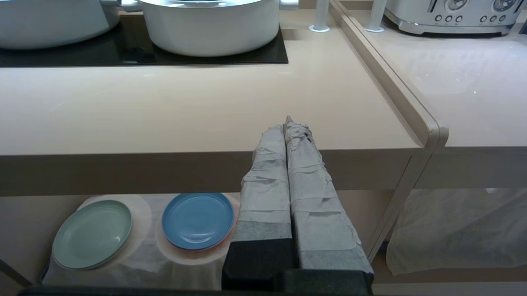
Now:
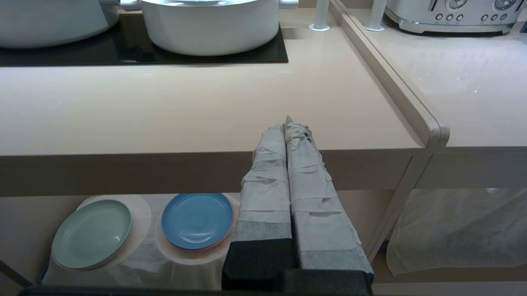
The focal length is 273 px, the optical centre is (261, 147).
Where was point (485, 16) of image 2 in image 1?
[484, 17]
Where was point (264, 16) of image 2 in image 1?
[265, 17]
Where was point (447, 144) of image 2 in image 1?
[446, 144]
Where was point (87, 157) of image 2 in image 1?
[89, 157]
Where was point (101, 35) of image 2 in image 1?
[102, 36]
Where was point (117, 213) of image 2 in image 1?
[118, 213]
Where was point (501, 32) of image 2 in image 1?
[500, 33]
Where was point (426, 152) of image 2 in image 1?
[425, 152]
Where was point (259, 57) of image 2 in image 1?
[259, 58]
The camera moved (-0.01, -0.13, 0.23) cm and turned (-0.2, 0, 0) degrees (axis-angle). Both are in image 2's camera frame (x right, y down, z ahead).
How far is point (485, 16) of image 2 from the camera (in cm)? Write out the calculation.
In image 1: (484, 17)
Lens distortion: small
Corrected for the turn = (484, 17) rotated by (0.2, 0, 0) degrees = (484, 16)
Shift in x = 484 − 485 = -1 px, too small to triangulate
Estimated depth ≈ 64.2 cm
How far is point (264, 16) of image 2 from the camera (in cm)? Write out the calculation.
In image 1: (265, 17)
Lens distortion: small
Corrected for the turn = (265, 17) rotated by (0.2, 0, 0) degrees = (265, 16)
Shift in x = 265 − 264 = 1 px, too small to triangulate
Estimated depth ≈ 56.6 cm
